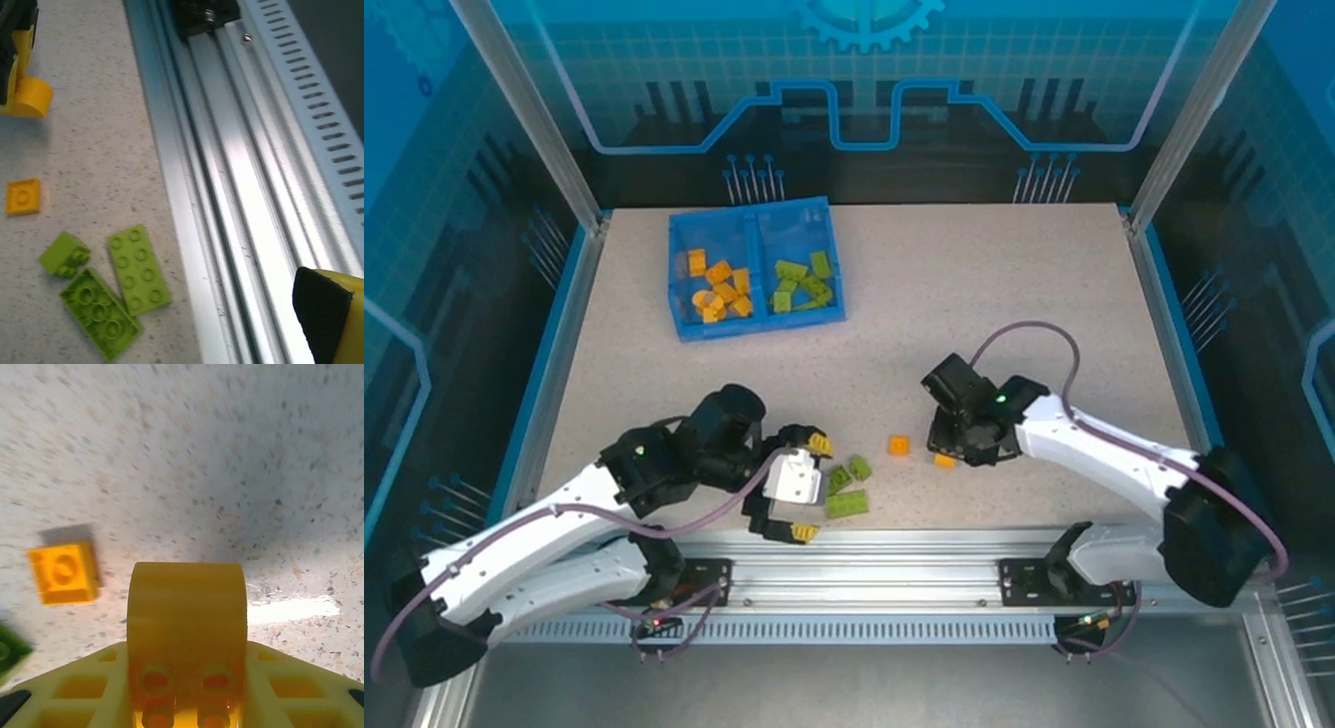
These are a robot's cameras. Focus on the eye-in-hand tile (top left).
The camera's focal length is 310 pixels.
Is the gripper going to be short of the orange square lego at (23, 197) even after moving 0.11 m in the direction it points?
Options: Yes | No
Yes
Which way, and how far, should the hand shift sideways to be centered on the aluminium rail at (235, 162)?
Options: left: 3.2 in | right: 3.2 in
right: 3.2 in
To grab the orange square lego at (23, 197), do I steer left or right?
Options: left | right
left
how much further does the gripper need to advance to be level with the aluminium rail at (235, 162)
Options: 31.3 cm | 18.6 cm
18.6 cm
